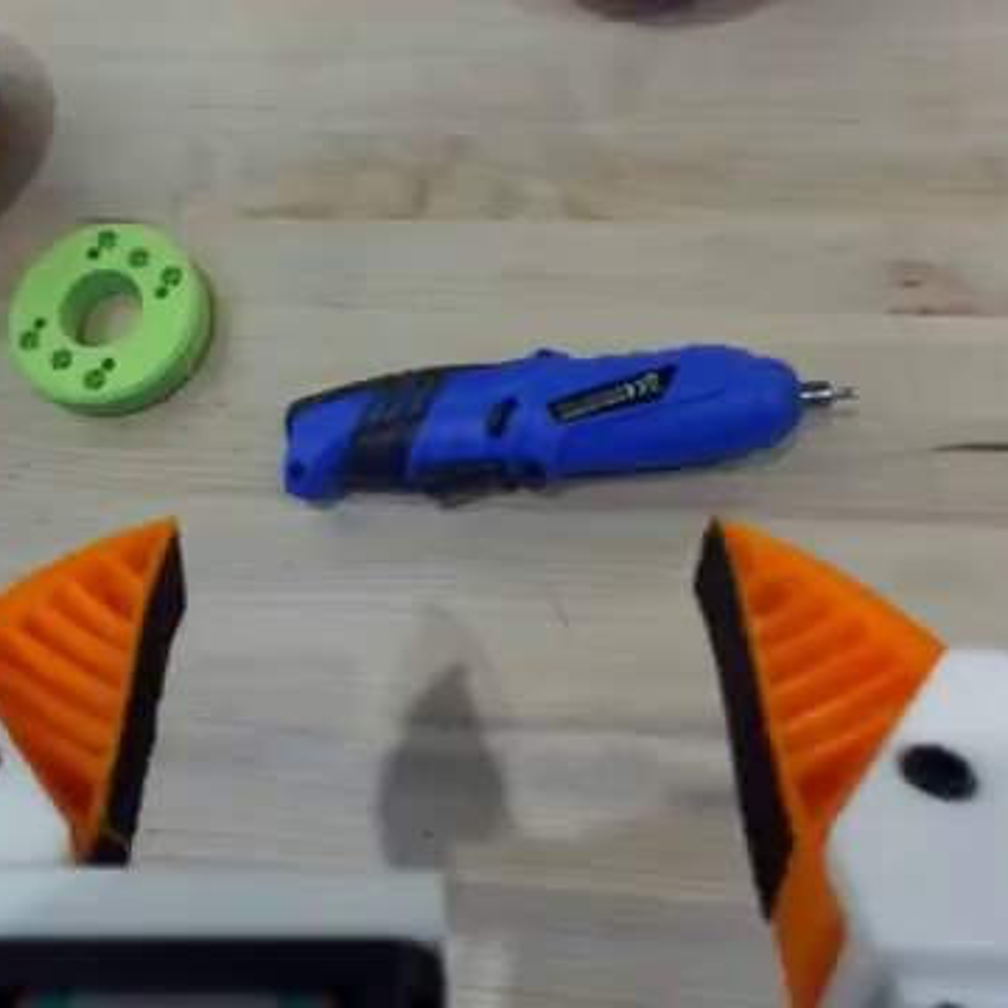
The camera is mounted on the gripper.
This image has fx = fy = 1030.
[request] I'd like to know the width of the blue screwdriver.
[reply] 4.8 centimeters.
